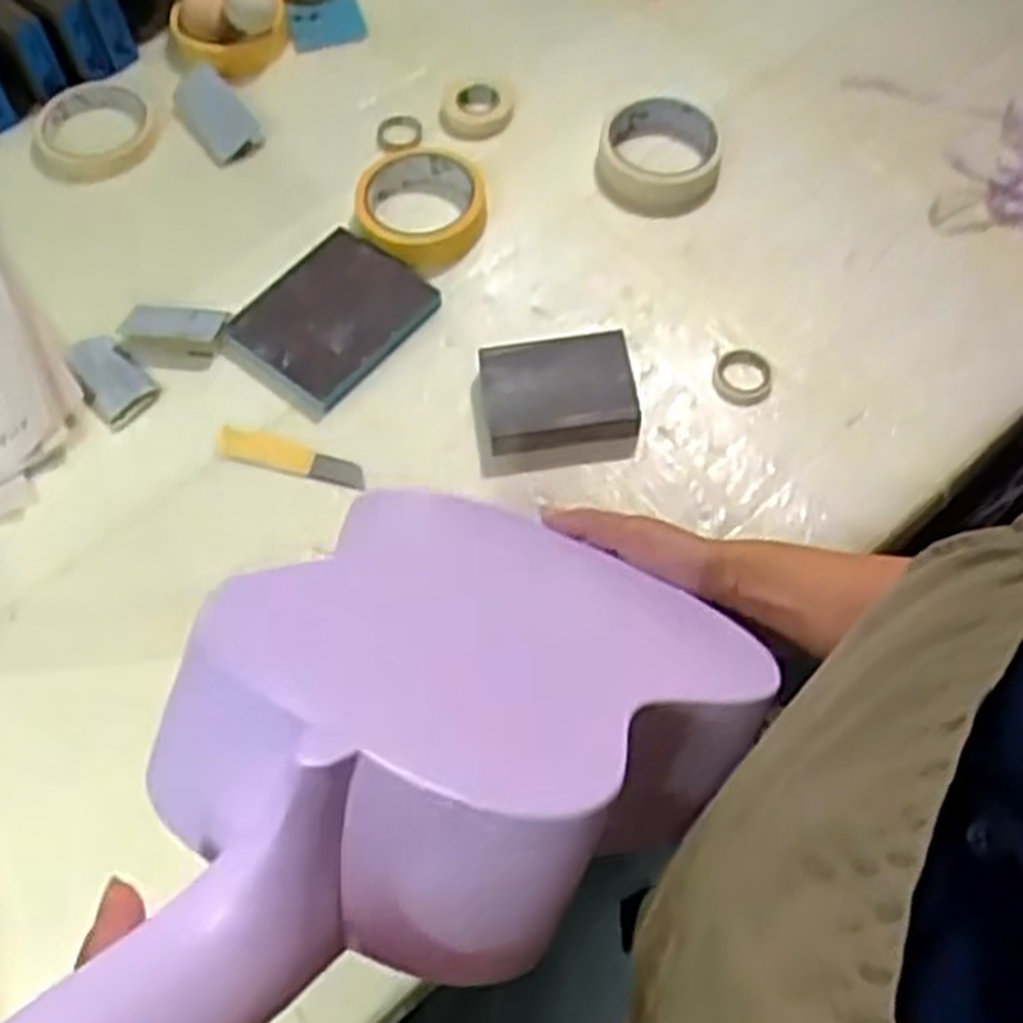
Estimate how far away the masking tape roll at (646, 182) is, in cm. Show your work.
Opposite edges: (596, 156), (721, 156)
Actual span across the line of sight ≈ 8.8 cm
Span in pixels = 721 − 596 = 125 px
Focal length ≈ 1060 px
Depth = focal length × actual span ÷ span in pixels = 1060 × 8.8 ÷ 125 = 74.6 cm
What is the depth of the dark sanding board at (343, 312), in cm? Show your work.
Opposite edges: (261, 381), (394, 257)
Actual span across the line of sight ≈ 12.1 cm
Span in pixels = √((394 − 261)² + (381 − 257)²) = 182 px
Depth = focal length × actual span ÷ span in pixels = 1060 × 12.1 ÷ 182 = 70.5 cm
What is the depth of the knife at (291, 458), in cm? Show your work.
Opposite edges: (216, 438), (364, 477)
Actual span across the line of sight ≈ 9.7 cm
Span in pixels = √((364 − 216)² + (477 − 438)²) = 153 px
Depth = focal length × actual span ÷ span in pixels = 1060 × 9.7 ÷ 153 = 67.2 cm
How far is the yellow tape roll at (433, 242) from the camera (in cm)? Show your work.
Opposite edges: (353, 212), (486, 212)
Actual span across the line of sight ≈ 9.2 cm
Span in pixels = 486 − 353 = 133 px
Depth = focal length × actual span ÷ span in pixels = 1060 × 9.2 ÷ 133 = 73.3 cm
